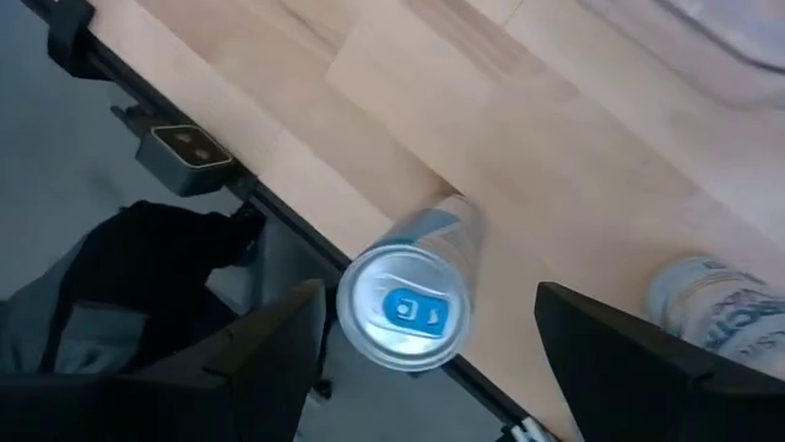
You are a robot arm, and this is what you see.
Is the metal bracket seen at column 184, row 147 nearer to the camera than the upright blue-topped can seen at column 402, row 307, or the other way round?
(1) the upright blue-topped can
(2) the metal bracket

1

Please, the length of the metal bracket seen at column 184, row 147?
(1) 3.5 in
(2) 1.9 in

1

